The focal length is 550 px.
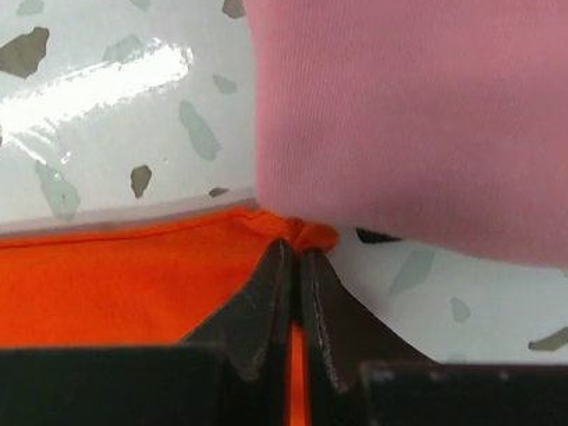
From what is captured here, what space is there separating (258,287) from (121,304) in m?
0.078

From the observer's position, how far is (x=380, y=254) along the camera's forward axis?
0.513 ft

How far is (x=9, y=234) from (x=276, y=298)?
113 mm

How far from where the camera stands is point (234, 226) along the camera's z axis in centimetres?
16.0

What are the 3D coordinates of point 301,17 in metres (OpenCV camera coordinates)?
(0.003, -0.031, 0.087)

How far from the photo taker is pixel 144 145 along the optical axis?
157mm

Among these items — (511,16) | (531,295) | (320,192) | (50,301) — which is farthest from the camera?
(50,301)

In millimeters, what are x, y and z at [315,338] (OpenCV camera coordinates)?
(5, 19, 85)

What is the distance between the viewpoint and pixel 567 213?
9.0 centimetres

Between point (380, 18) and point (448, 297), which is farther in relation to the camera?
point (448, 297)

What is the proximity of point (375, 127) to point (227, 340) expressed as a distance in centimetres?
4.3

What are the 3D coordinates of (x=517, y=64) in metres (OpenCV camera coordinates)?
(0.037, -0.023, 0.084)

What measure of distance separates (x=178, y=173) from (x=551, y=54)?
0.346ft

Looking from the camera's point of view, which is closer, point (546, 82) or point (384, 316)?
point (546, 82)

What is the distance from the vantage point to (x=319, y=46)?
8.9cm

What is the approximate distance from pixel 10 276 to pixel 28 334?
20 mm

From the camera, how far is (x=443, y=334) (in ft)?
0.532

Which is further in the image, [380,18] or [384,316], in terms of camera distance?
[384,316]

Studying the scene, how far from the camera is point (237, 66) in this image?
5.69 inches

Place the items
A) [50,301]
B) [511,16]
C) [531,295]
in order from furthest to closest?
[50,301] → [531,295] → [511,16]

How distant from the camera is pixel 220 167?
15.5 centimetres

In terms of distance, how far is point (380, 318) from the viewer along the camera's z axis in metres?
0.163

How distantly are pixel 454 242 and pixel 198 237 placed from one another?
0.267 feet
